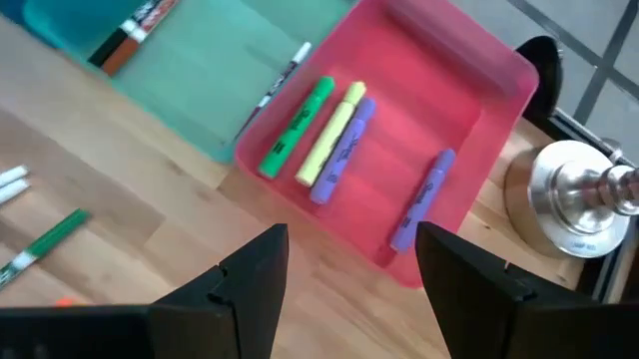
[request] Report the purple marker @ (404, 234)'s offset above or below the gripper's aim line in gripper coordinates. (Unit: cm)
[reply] down by 9.9
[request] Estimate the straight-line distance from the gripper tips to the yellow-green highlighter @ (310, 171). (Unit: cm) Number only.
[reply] 19.5
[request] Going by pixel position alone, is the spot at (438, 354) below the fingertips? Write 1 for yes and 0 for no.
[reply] 1
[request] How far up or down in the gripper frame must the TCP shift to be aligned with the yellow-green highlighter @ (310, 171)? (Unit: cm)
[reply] down by 4.1
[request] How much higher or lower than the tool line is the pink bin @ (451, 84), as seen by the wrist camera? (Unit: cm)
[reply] up by 3.0
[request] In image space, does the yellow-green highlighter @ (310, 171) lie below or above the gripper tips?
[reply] above
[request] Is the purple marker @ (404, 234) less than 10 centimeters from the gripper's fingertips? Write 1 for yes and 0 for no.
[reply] 0
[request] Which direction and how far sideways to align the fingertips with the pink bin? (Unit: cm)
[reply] right by 13.6
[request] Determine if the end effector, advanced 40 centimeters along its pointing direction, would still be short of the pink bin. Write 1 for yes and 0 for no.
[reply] 0
